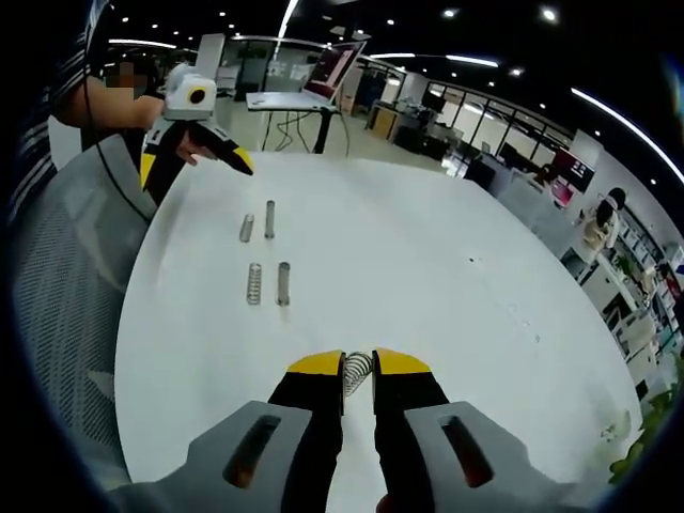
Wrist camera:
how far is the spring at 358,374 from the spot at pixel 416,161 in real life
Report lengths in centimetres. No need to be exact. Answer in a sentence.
The actual distance between the spot at pixel 416,161 and the spring at 358,374 is close to 460 cm.
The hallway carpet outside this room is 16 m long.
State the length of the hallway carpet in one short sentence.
The hallway carpet is 16 m long.
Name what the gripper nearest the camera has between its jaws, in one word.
Spring
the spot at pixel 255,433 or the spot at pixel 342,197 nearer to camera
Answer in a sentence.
When the spot at pixel 255,433 and the spot at pixel 342,197 are compared by distance to the camera, the closer is the spot at pixel 255,433.
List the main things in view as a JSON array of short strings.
["white table", "springs", "metal pins", "grippers with yellow tips", "mesh chair back", "people", "ceiling lights", "green plant", "shelves"]
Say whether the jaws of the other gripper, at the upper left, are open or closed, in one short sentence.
The jaws of the gripper at the upper left are open.
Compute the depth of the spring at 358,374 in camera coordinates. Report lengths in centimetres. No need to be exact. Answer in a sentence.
Looking through the camera, the spring at 358,374 is about 12 cm away.
